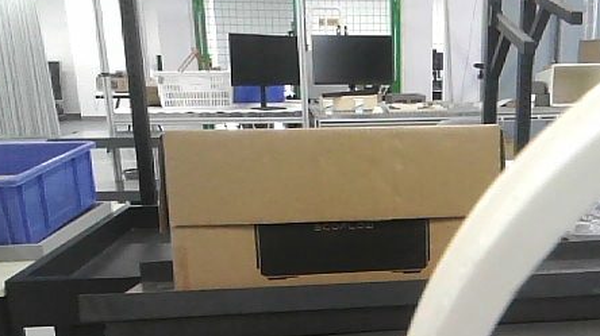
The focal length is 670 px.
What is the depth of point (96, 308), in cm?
85.9
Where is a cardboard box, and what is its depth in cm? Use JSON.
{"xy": [329, 205], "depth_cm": 89.5}
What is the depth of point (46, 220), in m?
1.436
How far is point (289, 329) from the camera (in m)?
0.913
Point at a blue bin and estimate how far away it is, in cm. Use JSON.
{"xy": [38, 182], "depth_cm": 140.8}
